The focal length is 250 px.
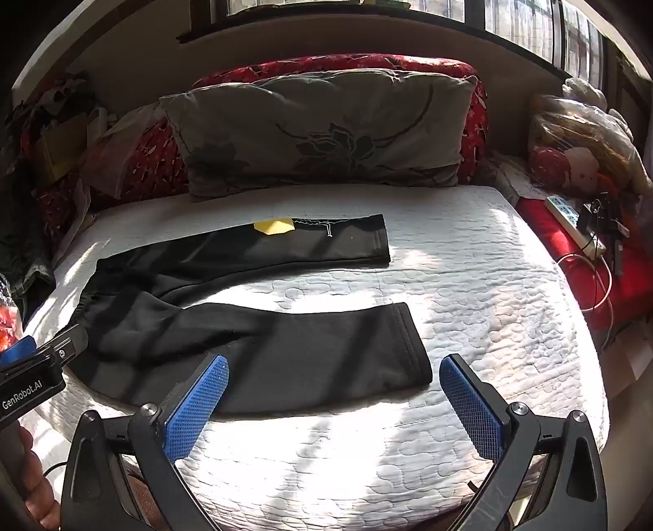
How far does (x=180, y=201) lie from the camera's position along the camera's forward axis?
21.16 inches

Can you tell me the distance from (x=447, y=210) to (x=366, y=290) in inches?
10.32

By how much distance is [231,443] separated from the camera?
0.612 ft

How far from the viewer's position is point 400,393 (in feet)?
0.71

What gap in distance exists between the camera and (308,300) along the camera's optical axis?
0.30 meters

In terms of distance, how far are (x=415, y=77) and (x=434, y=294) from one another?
16.30 inches

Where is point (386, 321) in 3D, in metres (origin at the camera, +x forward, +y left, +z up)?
(0.260, -0.064, -0.060)

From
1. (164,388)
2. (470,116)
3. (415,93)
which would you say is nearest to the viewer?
(164,388)

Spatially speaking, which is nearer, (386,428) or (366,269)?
(386,428)

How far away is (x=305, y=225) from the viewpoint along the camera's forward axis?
391 mm

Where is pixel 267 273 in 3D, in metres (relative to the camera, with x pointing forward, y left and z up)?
(0.325, 0.077, -0.010)

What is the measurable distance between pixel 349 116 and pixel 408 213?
0.22 m

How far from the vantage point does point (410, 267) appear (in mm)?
333

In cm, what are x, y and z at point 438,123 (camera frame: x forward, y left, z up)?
(40.5, -21.6, 28.3)

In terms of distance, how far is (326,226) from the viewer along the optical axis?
15.40 inches

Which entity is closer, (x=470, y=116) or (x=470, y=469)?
(x=470, y=469)

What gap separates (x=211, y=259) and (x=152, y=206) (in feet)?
1.28

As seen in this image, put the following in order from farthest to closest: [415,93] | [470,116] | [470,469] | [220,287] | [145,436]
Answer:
[470,116] → [415,93] → [220,287] → [470,469] → [145,436]

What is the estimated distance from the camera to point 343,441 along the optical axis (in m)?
0.19

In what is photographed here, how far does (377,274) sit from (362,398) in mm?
163

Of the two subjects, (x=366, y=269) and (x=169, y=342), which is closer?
(x=169, y=342)

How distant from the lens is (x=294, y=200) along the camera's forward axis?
18.52 inches

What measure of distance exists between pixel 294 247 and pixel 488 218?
36.8cm
